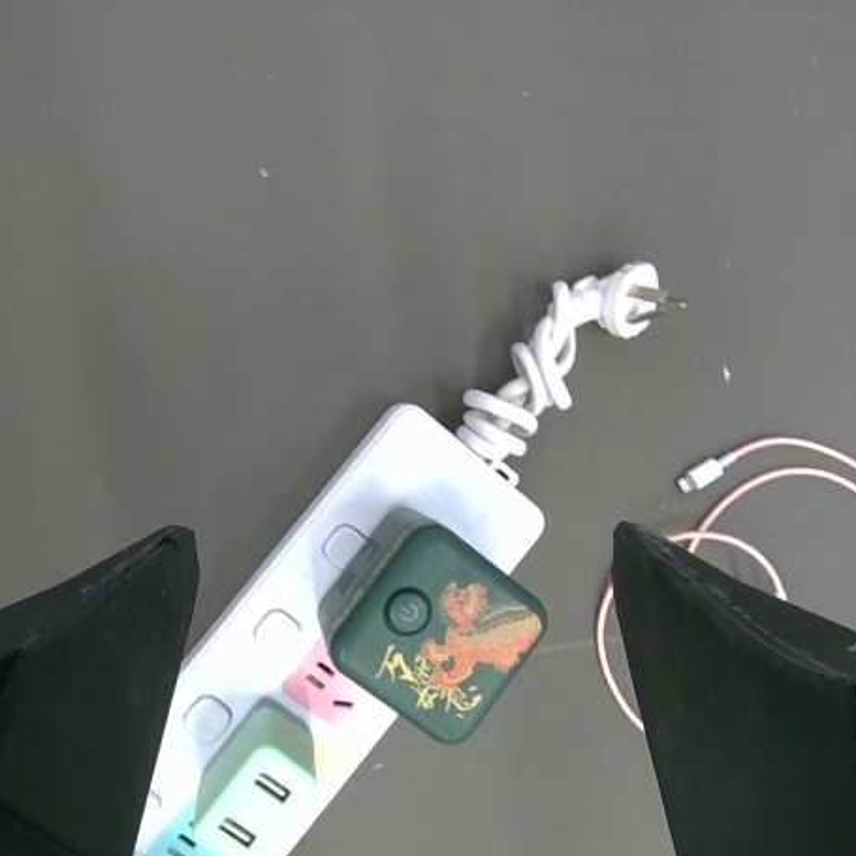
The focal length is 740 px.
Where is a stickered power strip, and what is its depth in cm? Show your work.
Pixel: (264, 655)
Endpoints: (221, 618), (377, 742)
Size in the image = sqrt((377 - 221)**2 + (742 - 618)**2) = 199 px
Actual size ~ 7.9 cm
Distance from the camera = focal length * actual size / size in the image = 740 * 7.9 / 199 = 29.4 cm
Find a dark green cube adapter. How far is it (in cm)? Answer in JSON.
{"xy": [435, 627], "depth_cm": 23.0}
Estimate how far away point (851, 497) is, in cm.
35.6
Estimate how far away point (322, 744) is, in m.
0.284
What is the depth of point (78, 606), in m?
0.101
